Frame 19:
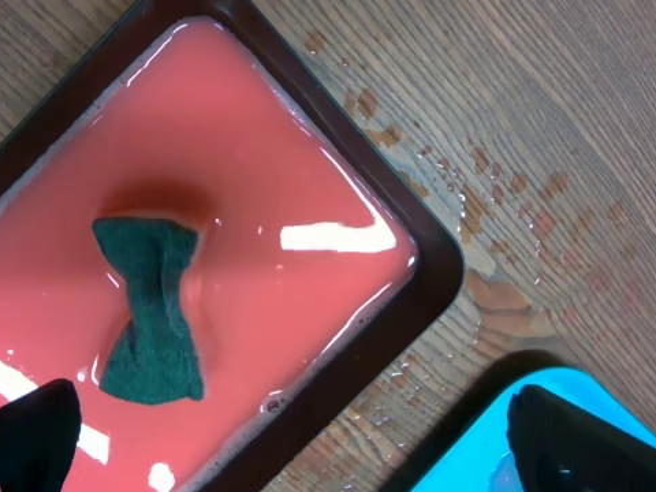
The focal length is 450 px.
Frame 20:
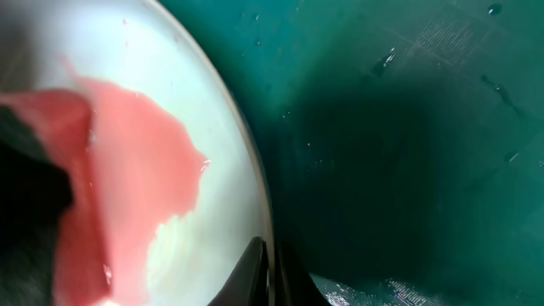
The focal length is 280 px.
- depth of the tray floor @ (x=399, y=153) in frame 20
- 7.9 cm.
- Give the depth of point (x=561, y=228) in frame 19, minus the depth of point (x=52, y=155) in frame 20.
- 17.1 cm.
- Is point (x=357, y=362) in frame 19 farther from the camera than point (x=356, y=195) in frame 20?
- Yes.
